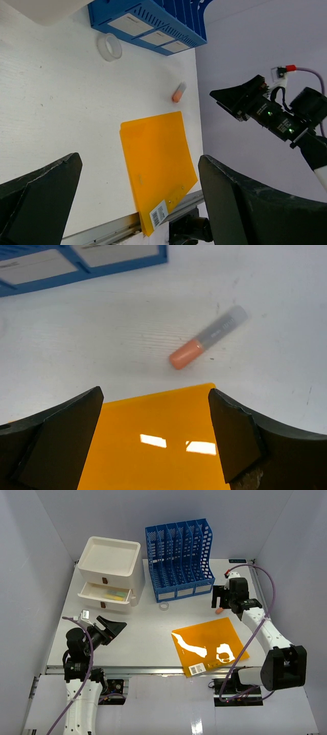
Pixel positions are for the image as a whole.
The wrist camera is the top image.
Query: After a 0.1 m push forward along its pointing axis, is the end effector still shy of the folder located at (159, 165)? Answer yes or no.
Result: yes
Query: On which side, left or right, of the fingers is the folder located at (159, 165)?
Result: right
